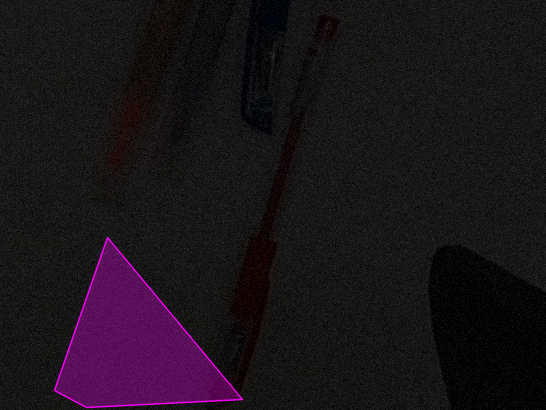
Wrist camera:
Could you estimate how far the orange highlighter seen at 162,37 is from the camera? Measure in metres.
About 0.264 m
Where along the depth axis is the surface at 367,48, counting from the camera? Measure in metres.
About 0.288 m
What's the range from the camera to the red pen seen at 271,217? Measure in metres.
About 0.286 m
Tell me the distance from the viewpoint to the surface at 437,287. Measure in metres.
About 0.149 m
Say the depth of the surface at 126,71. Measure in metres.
About 0.267 m
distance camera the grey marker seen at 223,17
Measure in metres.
About 0.268 m
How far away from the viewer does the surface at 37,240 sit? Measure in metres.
About 0.268 m
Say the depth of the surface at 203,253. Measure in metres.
About 0.284 m
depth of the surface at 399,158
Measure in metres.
About 0.297 m
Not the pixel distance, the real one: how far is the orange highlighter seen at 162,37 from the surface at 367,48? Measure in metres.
About 0.076 m
